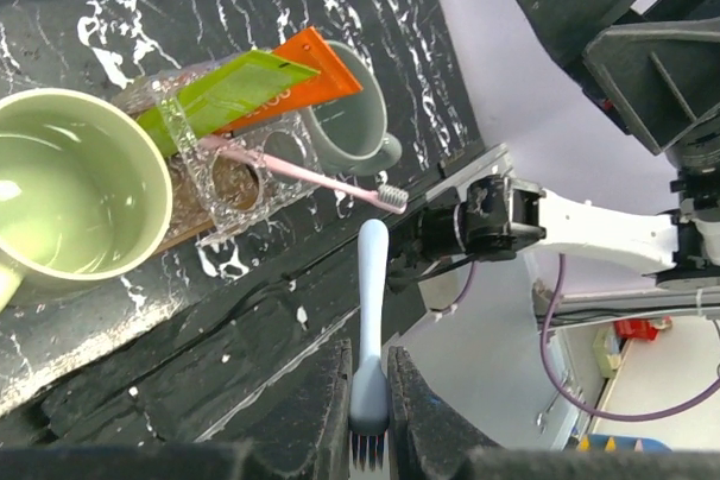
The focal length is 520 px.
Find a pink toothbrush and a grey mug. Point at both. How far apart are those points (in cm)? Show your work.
Pink toothbrush: pixel (387, 199), depth ≈ 34.2 cm
Grey mug: pixel (370, 145), depth ≈ 41.8 cm
Offset in the image plane ≈ 5.8 cm
Depth offset = 41.8 - 34.2 = 7.6 cm
Straight-line distance = sqrt(offset in the image plane^2 + depth offset^2) = sqrt(5.8^2 + 7.6^2) = 9.6 cm
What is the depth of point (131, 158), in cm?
27.5
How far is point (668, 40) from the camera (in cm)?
23.6
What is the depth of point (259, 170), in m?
0.330
